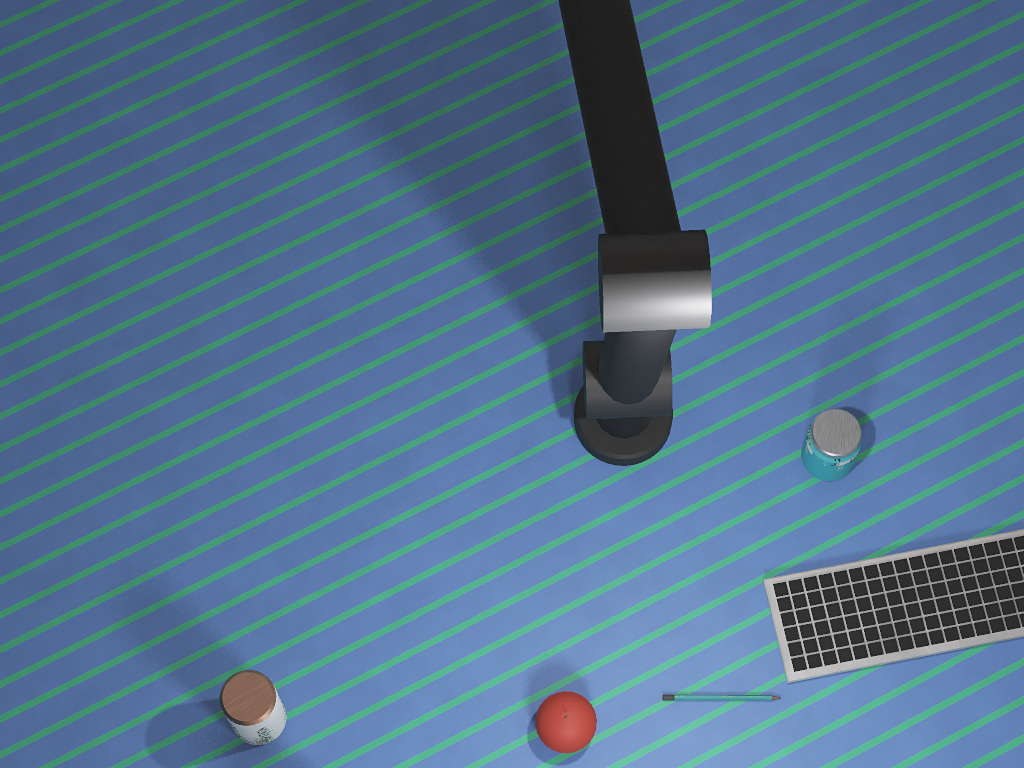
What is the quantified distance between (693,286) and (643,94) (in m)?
0.239

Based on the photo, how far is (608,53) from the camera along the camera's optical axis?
7.571 feet

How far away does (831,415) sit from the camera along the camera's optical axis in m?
2.803

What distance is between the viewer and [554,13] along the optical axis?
10.207ft

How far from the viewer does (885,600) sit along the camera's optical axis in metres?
2.806

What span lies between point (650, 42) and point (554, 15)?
13.6cm

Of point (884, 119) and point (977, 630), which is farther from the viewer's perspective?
point (884, 119)

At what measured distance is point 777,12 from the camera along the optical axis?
10.196ft

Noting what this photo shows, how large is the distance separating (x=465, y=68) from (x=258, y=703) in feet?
3.040

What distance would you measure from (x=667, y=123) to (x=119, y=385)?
0.797 metres

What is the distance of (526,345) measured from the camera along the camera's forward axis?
9.663 feet

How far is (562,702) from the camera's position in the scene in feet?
8.921

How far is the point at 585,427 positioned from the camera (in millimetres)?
2869

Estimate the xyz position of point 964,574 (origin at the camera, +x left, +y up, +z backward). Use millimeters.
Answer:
(-554, -233, -2816)

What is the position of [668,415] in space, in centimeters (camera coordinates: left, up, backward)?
(-18.8, -3.8, -276.4)

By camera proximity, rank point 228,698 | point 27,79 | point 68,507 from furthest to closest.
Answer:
1. point 27,79
2. point 68,507
3. point 228,698

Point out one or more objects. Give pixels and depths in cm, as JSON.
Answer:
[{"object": "keyboard", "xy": [899, 606], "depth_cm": 280.4}, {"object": "can", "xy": [253, 707], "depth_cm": 266.3}]

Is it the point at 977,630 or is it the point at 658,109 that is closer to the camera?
the point at 977,630
